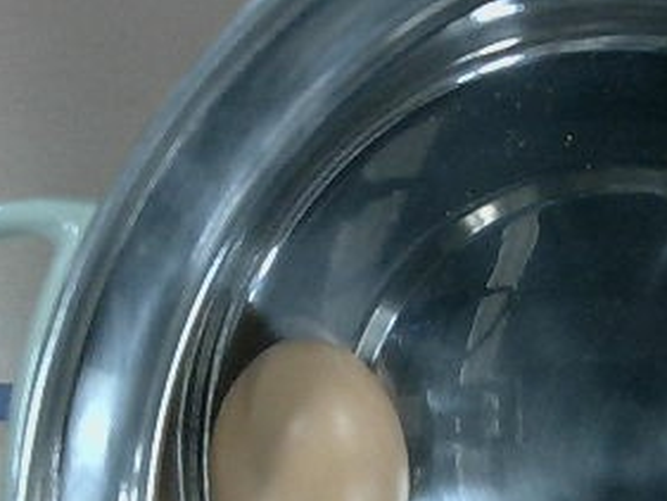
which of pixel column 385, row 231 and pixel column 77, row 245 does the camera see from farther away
pixel column 385, row 231
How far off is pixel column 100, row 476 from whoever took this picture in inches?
Around 6.6 inches.
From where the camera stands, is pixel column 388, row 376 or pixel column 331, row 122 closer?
Pixel column 331, row 122 is closest.
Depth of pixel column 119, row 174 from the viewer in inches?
The camera is 6.4 inches from pixel column 119, row 174.
